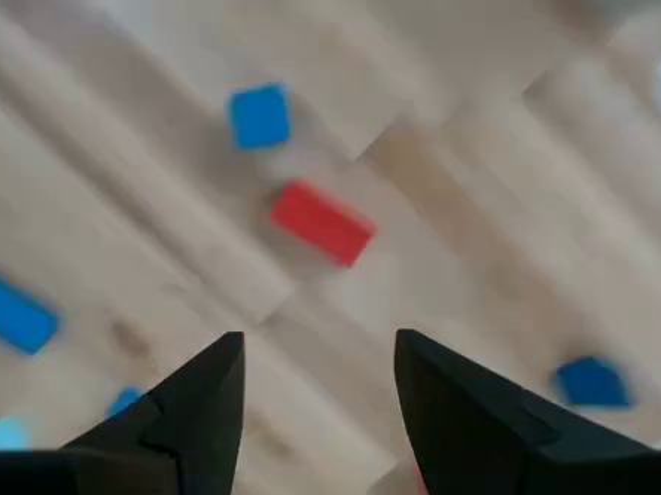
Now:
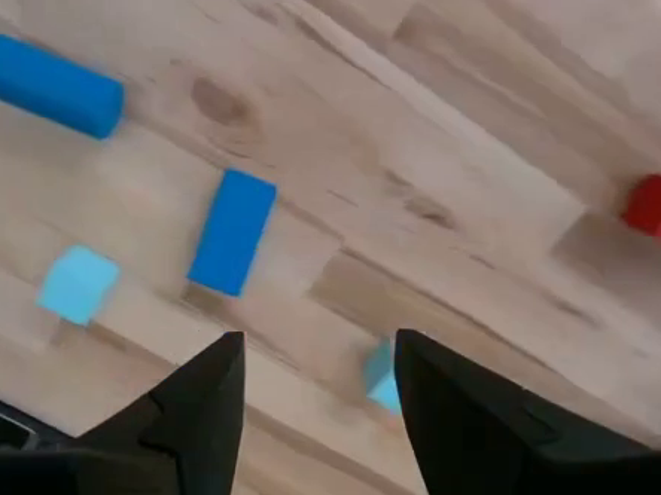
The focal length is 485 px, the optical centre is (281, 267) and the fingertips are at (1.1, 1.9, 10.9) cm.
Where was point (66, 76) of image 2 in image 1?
[15, 312]
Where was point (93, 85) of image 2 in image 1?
[33, 321]
